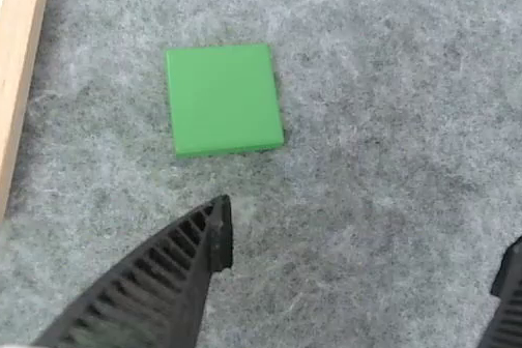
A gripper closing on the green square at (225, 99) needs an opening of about four centimetres.
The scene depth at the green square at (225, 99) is sixteen centimetres.
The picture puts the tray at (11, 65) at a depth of fifteen centimetres.
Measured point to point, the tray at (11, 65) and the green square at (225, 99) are seven centimetres apart.
